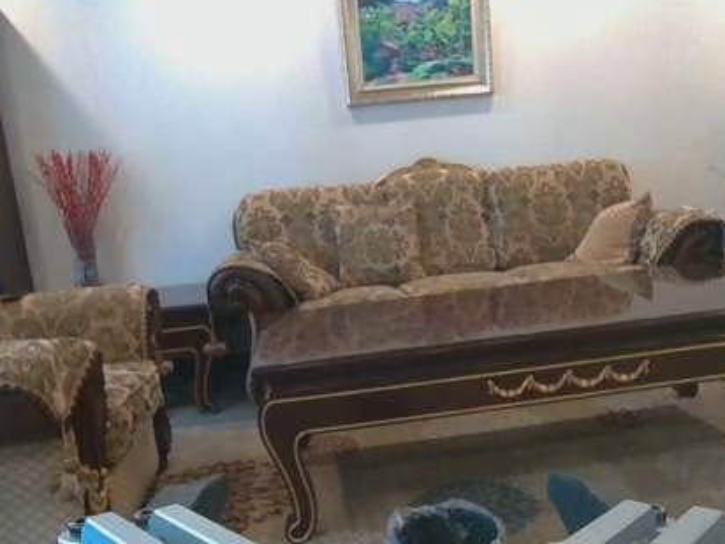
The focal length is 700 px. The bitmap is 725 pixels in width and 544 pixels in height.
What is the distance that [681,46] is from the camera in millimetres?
3956

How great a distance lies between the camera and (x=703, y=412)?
2507mm

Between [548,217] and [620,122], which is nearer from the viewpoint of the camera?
[548,217]

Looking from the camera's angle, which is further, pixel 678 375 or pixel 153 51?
pixel 153 51

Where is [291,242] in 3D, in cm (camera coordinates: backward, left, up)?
(-350.6, 35.8, 14.5)

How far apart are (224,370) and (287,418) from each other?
168.9cm

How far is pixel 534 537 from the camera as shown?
5.680 ft

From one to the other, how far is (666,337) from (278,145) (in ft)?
7.98

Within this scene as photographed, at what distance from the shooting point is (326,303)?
3.01 metres

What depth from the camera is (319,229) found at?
351.2cm

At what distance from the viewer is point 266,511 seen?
2.06 meters

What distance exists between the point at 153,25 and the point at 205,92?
411mm

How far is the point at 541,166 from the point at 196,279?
1936 mm

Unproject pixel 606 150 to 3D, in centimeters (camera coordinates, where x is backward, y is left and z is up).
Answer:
(-396.6, -136.8, 67.6)

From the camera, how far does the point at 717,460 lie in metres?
2.09

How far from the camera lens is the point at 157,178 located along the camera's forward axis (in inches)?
146.28

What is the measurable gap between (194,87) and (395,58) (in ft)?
3.51

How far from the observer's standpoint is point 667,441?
228.2cm

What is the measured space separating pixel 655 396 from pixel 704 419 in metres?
0.25

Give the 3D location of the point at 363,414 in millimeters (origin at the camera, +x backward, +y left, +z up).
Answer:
(-1816, -2, -379)

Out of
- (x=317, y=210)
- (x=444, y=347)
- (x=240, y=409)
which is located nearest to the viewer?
(x=444, y=347)

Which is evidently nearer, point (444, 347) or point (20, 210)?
point (444, 347)

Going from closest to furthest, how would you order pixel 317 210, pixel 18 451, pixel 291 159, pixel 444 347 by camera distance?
1. pixel 18 451
2. pixel 444 347
3. pixel 317 210
4. pixel 291 159
